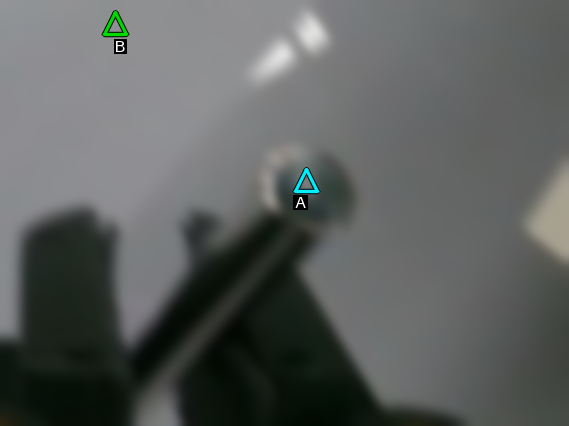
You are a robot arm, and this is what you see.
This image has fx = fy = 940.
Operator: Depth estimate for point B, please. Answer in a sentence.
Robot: It's 27.0cm away.
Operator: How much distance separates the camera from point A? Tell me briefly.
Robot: 8.1cm.
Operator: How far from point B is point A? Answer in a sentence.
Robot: The distance is about 20.2cm.
